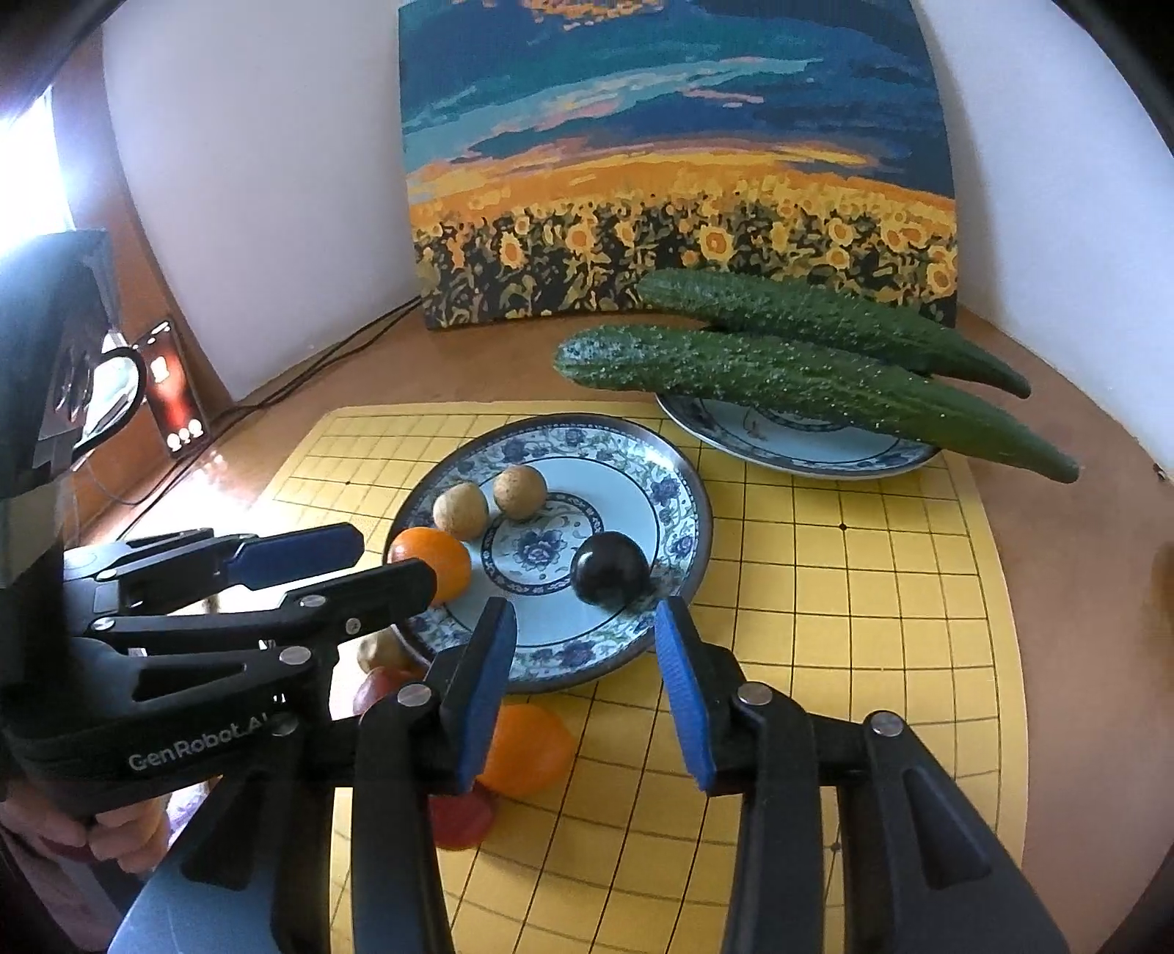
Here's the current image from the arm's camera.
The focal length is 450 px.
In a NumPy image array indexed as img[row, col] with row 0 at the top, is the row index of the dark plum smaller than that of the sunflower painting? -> no
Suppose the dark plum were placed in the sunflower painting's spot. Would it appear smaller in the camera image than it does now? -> yes
